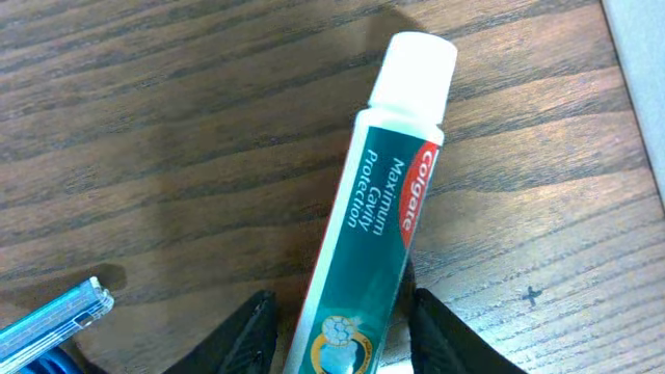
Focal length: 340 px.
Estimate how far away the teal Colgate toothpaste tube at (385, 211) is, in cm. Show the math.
True size: about 2.0 cm
Edges: (336, 197), (418, 221)
Size in pixels = sqrt((418 - 336)^2 + (221 - 197)^2) = 85 px
Distance = focal length * true size / size in pixels = 340 * 2.0 / 85 = 8.0 cm
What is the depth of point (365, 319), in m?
0.08
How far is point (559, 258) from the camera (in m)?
0.10
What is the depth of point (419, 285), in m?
0.10
